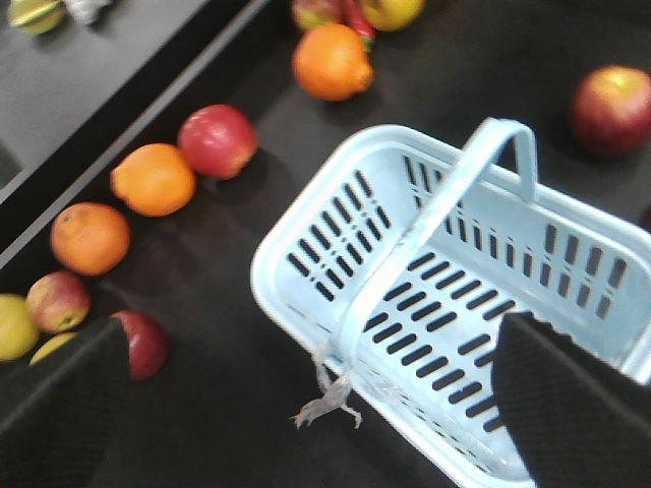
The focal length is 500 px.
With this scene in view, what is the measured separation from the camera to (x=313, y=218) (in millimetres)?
437

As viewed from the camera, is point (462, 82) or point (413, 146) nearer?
point (413, 146)

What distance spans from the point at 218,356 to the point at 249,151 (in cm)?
25.1

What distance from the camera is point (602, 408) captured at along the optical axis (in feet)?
0.26

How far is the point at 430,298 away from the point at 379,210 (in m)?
0.10

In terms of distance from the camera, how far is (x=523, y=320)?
0.350ft

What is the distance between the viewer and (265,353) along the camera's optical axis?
54.3 centimetres

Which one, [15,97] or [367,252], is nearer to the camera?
[367,252]

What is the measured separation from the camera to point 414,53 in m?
0.66

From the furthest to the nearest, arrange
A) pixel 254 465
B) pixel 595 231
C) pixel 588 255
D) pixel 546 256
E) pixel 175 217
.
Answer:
pixel 175 217 → pixel 254 465 → pixel 546 256 → pixel 588 255 → pixel 595 231

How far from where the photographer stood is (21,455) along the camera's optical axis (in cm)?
7.7

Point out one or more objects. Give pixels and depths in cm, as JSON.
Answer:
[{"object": "frayed scrap", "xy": [326, 402], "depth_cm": 35.3}, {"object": "swing handle", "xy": [427, 218], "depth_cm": 27.1}]

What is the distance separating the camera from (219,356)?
56.0 centimetres

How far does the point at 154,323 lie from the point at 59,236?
0.564 feet

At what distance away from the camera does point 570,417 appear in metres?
0.09

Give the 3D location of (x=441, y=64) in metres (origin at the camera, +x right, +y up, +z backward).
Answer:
(0.161, 0.198, -0.636)

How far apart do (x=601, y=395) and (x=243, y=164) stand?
0.58 metres

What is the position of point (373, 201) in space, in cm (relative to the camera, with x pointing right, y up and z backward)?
(5.8, 2.0, -49.4)
